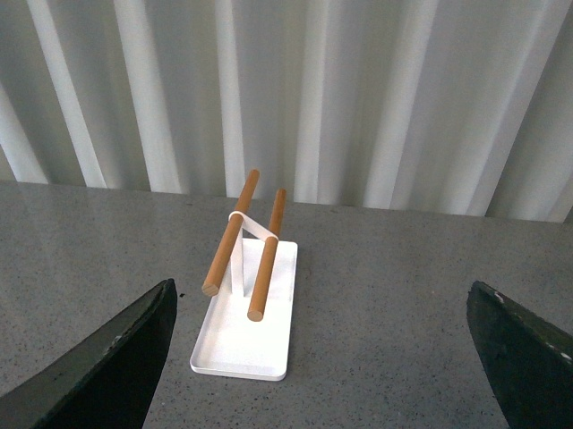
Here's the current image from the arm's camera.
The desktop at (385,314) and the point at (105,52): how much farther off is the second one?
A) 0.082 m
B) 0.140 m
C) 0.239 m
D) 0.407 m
B
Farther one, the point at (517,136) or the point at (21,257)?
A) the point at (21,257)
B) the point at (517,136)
B
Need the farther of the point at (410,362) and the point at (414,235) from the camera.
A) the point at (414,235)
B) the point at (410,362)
A
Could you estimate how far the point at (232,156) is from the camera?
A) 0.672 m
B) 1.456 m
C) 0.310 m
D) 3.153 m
A
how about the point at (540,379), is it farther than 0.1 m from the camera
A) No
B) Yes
A
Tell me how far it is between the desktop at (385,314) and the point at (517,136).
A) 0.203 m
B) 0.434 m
B
